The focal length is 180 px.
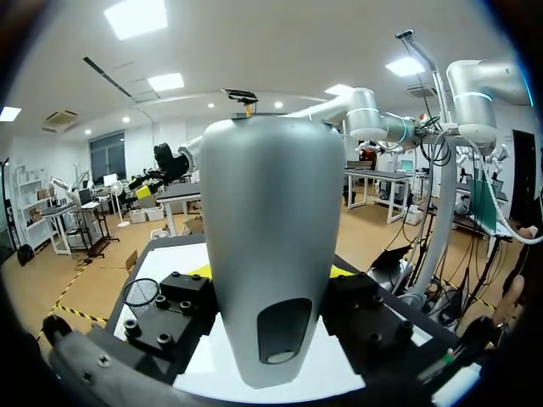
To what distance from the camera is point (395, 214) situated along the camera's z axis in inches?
107.79

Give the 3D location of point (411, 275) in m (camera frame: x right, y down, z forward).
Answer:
(1.063, 0.587, 0.951)

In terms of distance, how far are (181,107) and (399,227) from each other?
512.8cm

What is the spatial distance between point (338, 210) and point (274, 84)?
3958 mm

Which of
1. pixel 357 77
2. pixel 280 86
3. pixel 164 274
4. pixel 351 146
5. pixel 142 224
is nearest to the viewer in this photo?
pixel 164 274

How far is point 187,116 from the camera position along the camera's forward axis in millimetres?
4362

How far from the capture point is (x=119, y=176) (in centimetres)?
407.1

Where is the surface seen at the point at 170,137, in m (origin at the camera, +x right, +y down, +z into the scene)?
(-2.849, -1.702, 4.326)

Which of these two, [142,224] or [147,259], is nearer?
[147,259]

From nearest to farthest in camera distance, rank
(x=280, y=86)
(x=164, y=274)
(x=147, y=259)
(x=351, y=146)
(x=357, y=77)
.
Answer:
(x=164, y=274), (x=147, y=259), (x=357, y=77), (x=280, y=86), (x=351, y=146)

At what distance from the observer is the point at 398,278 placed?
2.775 feet

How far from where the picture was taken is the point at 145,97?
2.575m

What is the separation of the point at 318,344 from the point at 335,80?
154.75 inches

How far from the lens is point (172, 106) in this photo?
3.347 metres

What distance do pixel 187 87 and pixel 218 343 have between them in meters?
3.826

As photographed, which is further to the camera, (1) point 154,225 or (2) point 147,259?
(1) point 154,225

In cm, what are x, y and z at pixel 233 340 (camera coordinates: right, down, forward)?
(-2.2, 8.3, 7.8)

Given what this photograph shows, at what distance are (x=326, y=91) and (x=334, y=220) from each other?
4486mm

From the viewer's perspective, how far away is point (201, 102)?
3523 mm

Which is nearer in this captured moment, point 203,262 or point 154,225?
point 203,262

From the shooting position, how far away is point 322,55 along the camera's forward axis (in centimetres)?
200.0

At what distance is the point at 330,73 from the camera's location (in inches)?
102.79

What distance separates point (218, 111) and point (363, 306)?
5274mm
